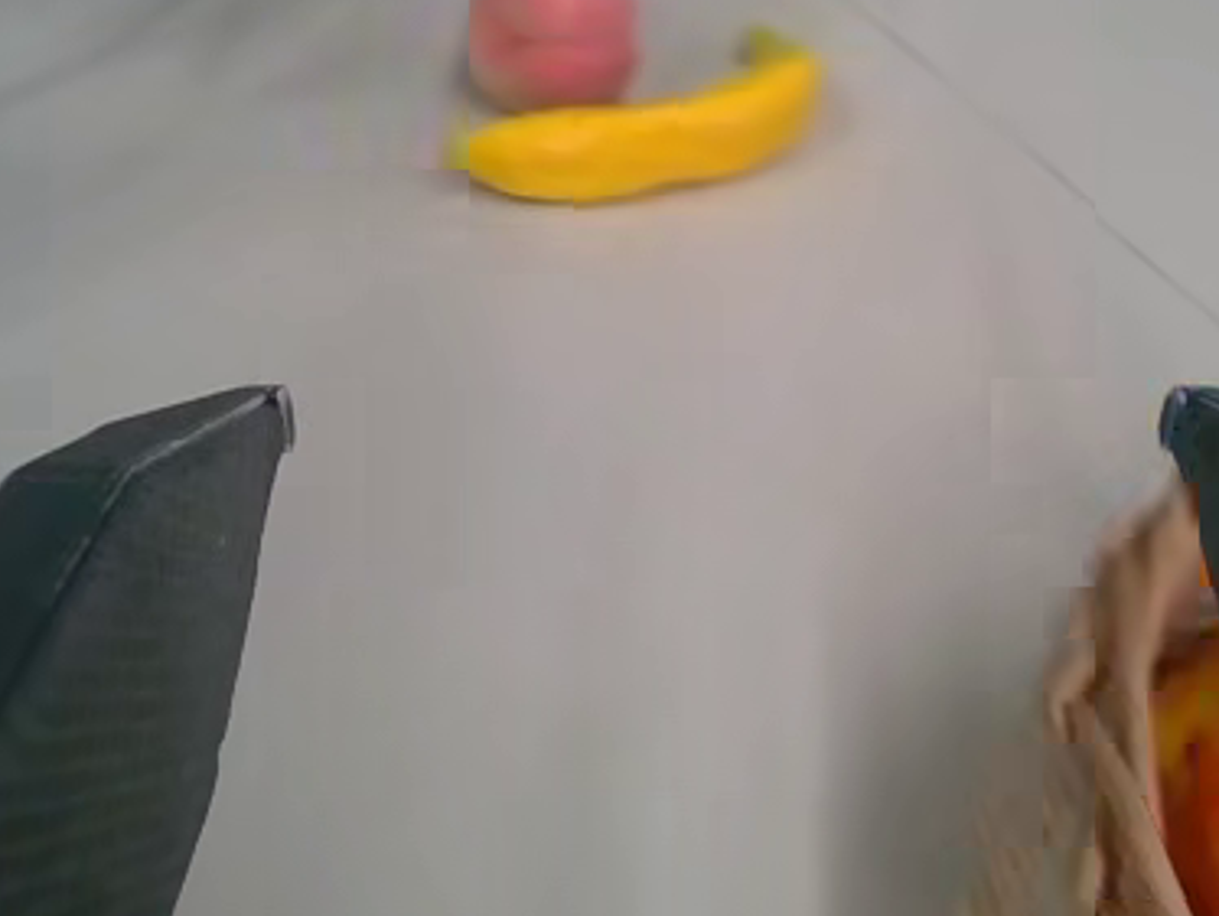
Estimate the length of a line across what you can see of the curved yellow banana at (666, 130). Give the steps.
Real size ≈ 12.2 cm
Edge pixels: (498, 189), (821, 76)
Size in pixels = sqrt((821 - 498)^2 + (189 - 76)^2) = 342 px
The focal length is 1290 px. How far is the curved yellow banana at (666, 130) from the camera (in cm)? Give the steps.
Distance from the camera = focal length * real size / size in pixels = 1290 * 12.2 / 342 = 46.0 cm
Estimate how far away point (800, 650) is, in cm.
30.6
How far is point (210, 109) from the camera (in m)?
0.452
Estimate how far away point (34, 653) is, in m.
0.061
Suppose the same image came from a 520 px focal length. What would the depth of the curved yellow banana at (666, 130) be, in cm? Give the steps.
Distance from the camera = focal length * real size / size in pixels = 520 * 12.2 / 342 = 18.5 cm
